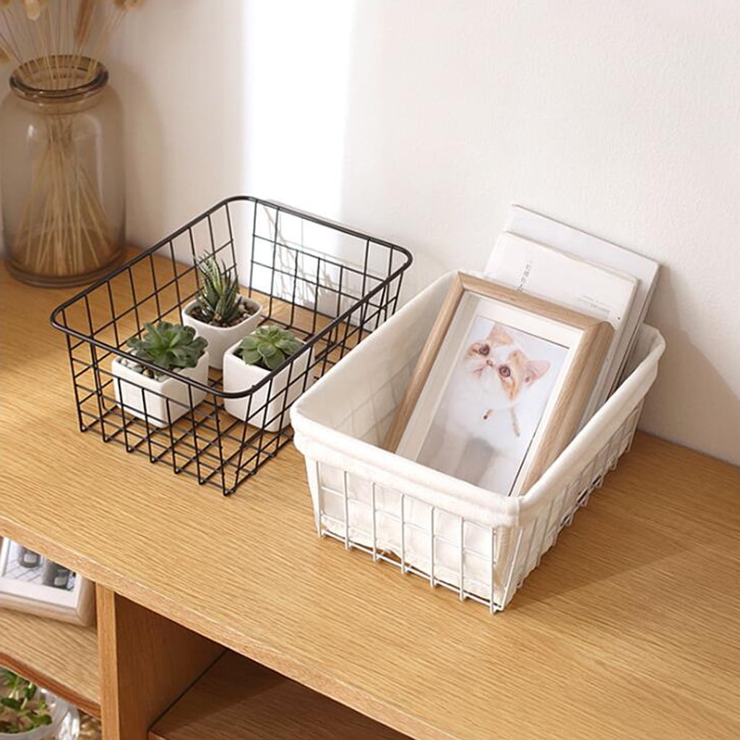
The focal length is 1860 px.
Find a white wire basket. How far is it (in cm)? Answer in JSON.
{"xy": [433, 498], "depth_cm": 141.7}
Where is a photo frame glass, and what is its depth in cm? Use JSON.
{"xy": [500, 388], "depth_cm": 157.3}
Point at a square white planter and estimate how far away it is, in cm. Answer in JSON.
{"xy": [157, 392], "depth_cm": 159.9}
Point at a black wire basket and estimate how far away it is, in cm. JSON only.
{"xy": [287, 294], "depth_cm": 182.8}
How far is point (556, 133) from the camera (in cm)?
159.1
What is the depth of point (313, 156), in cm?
173.9
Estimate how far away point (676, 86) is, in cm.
151.9
